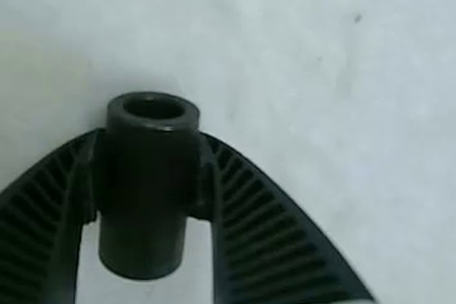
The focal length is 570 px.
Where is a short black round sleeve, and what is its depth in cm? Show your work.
Position in the image: (147, 194)
Edges: (151, 93), (151, 279)
Span in pixels = 279 − 93 = 186 px
True span ≈ 4.1 cm
Distance = focal length × true span / span in pixels = 570 × 4.1 / 186 = 12.6 cm
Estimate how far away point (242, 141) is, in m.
0.130
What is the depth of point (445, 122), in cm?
13.0
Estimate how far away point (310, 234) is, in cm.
9.8
